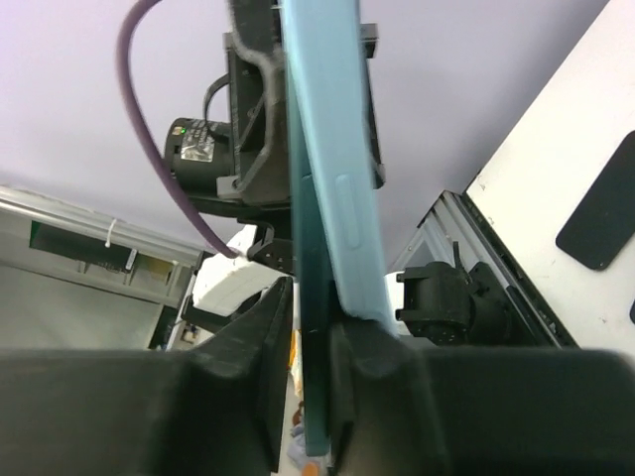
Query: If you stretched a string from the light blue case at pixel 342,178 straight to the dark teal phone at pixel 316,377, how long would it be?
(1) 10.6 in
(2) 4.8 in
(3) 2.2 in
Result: 3
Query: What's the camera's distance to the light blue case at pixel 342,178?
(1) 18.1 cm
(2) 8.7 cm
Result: 2
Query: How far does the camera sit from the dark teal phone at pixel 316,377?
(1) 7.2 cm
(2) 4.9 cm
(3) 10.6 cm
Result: 3
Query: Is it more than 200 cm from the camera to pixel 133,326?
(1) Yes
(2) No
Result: 1
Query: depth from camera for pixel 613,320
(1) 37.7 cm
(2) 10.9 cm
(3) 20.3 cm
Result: 1
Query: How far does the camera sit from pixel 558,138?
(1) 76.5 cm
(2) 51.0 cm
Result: 2
